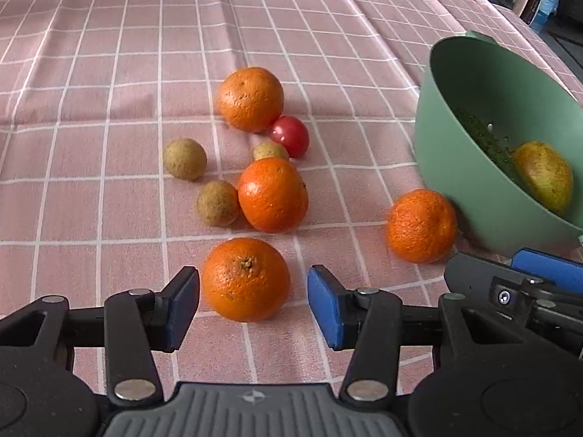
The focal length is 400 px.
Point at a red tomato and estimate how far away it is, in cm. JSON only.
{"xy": [289, 137], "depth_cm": 25.9}
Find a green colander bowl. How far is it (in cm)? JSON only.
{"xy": [516, 102], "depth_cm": 30.4}
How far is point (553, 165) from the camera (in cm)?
23.3
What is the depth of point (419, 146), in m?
0.260
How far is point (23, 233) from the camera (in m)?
0.207
